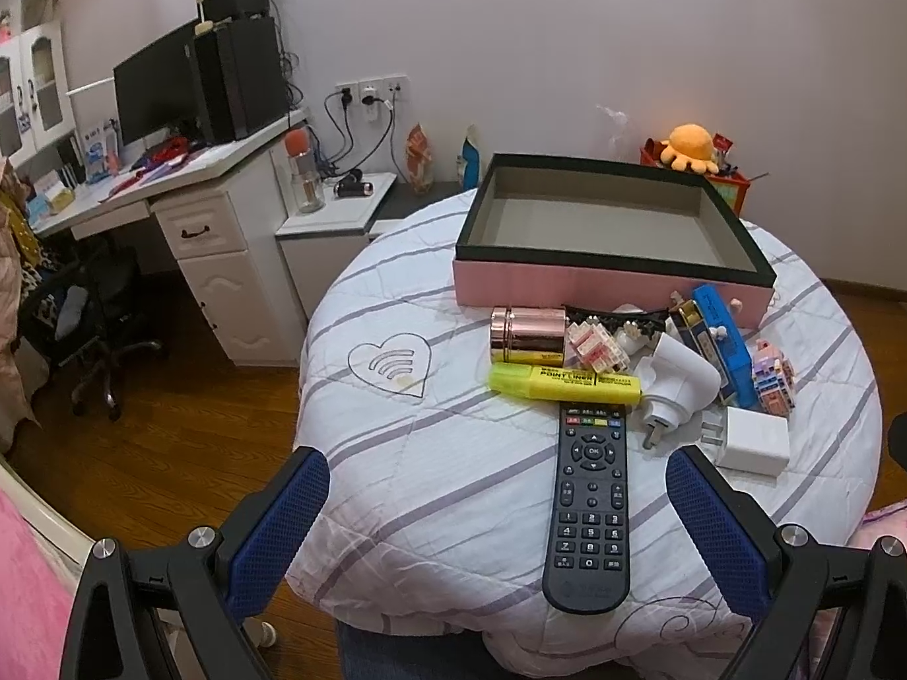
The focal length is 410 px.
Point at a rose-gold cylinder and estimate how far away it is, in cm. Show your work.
Pixel: (531, 337)
Endpoints: (490, 335), (565, 337)
Span in pixels = √((565 - 490)² + (337 - 335)²) = 75 px
Physical span ≈ 5.1 cm
Depth = focal length × physical span / span in pixels = 410 × 5.1 / 75 = 27.9 cm
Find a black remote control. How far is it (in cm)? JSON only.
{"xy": [586, 569], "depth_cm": 17.8}
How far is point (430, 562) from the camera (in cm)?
20.2
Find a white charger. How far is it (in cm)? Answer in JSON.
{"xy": [754, 441], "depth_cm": 21.9}
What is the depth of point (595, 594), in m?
0.17
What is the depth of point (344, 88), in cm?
111.0
